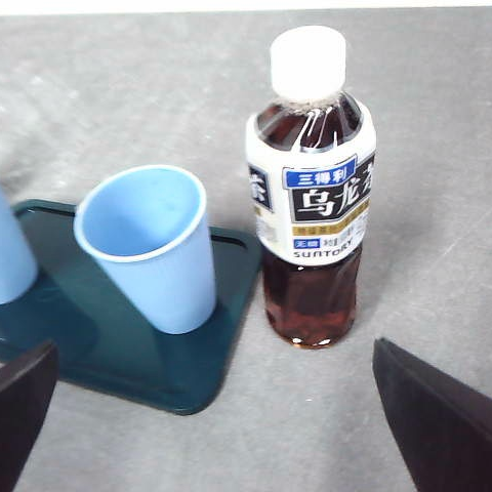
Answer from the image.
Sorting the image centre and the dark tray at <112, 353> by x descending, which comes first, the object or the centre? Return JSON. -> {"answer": "the centre"}
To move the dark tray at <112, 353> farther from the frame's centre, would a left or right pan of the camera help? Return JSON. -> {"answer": "right"}
